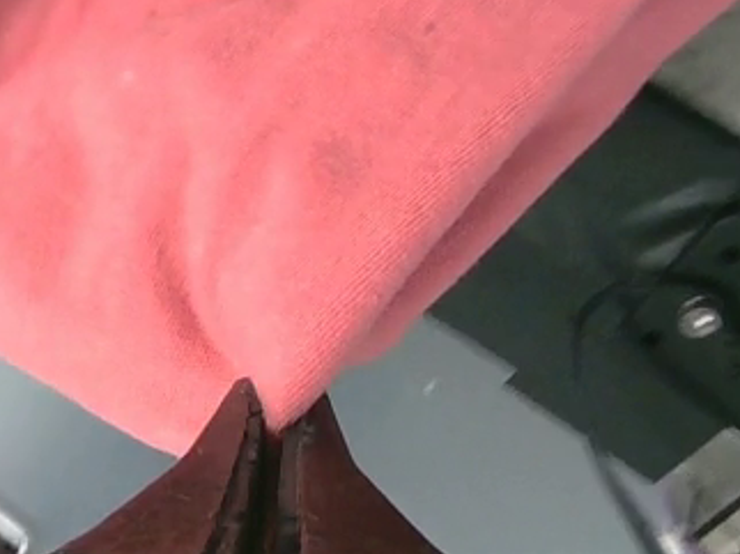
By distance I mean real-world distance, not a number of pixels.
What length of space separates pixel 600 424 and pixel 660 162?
10.8cm

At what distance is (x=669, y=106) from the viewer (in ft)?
0.887

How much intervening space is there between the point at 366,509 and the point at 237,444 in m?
0.025

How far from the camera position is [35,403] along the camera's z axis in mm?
482

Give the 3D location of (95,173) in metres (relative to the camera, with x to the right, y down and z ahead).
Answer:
(-0.045, -0.017, 0.144)

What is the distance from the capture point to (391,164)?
124 millimetres

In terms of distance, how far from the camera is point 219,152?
131 mm

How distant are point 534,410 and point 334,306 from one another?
0.803ft

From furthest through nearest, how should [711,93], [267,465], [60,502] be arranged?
[60,502] → [711,93] → [267,465]

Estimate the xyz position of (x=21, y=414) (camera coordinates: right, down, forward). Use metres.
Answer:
(-0.196, 0.077, 0.494)

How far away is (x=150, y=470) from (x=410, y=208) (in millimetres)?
387

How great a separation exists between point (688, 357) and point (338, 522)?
244 mm

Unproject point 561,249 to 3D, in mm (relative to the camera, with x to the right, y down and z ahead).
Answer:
(64, -9, 307)

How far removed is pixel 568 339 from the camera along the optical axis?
0.325m

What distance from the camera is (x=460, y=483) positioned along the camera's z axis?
0.389 m

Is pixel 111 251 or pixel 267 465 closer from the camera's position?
pixel 267 465

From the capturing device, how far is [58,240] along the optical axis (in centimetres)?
14.6

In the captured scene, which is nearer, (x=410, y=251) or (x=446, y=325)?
(x=410, y=251)

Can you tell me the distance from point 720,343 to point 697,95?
8.2 cm

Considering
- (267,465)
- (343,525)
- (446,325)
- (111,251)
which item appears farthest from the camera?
(446,325)

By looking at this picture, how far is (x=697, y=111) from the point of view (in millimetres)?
269

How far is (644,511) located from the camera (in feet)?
1.162

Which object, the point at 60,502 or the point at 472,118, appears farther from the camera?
the point at 60,502
